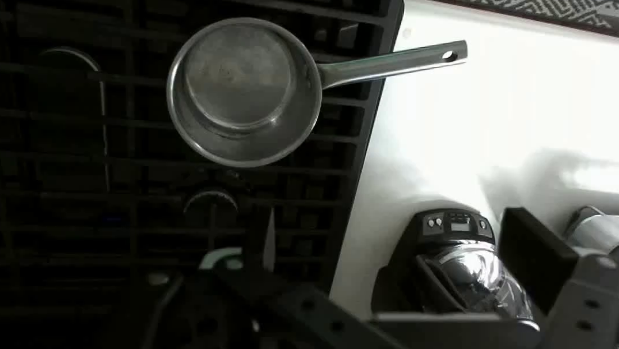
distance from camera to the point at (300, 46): 41.1cm
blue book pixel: Blue book not visible
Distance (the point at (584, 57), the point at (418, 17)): 27.6cm
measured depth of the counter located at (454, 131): 63.9cm
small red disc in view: Nope
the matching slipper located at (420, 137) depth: Matching slipper not visible
